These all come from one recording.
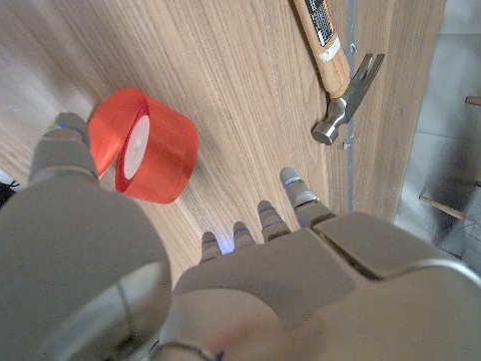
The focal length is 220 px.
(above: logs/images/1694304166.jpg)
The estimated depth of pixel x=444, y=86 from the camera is 57.9 cm.
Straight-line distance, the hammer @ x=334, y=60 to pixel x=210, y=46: 17.5 cm.
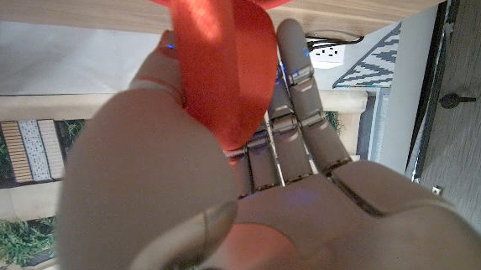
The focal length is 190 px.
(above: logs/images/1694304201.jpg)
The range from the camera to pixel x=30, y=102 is 38.4 cm.
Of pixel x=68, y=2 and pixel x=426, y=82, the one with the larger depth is pixel x=426, y=82.
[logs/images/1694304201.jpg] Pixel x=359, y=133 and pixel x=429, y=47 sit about 113.8 cm from each other.
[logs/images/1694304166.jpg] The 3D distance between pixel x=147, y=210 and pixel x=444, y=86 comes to 69.2 cm.
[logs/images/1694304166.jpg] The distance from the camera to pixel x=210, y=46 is 23.9 cm.
